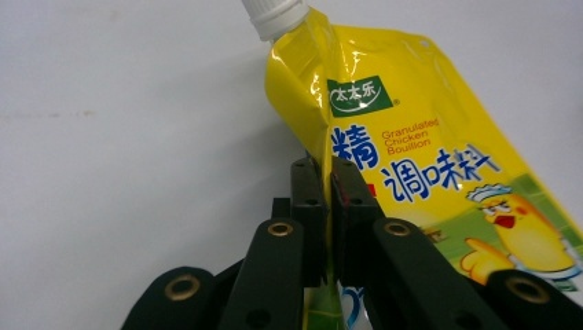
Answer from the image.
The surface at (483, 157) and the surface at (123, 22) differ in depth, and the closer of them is the surface at (483, 157).
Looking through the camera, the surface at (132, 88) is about 0.15 meters away.
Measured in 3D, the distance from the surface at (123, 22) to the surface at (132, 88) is 0.05 meters.
